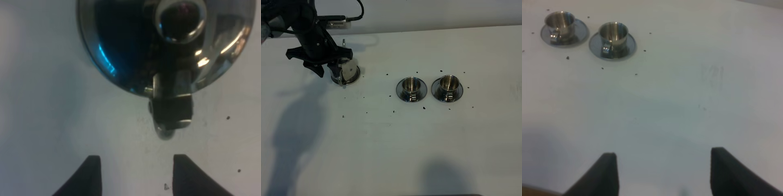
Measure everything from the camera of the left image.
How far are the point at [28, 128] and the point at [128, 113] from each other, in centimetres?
approx 9.0 cm
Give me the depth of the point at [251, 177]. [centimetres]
Looks like 24.6 cm.
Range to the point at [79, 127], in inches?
About 8.8 in from the camera.
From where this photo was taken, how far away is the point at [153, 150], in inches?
It's roughly 9.2 in from the lens.
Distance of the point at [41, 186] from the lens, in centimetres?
It's roughly 24.6 cm from the lens.
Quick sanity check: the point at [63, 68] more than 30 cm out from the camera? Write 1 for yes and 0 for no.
0
